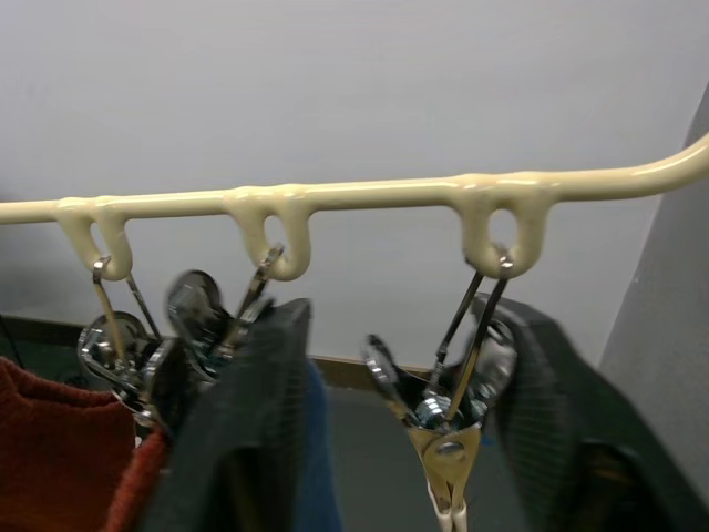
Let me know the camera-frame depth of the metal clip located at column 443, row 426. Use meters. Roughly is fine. 0.09 meters
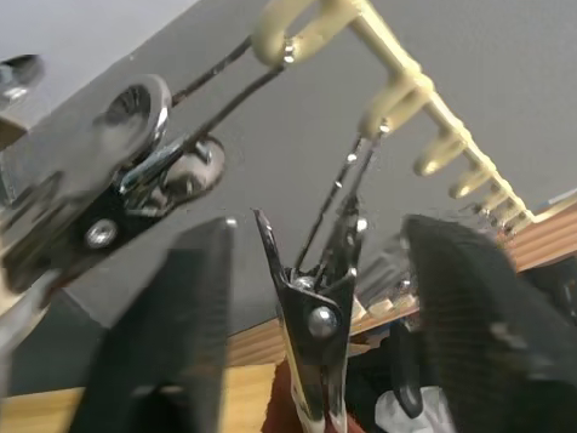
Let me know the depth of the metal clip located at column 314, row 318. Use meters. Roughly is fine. 0.12 meters
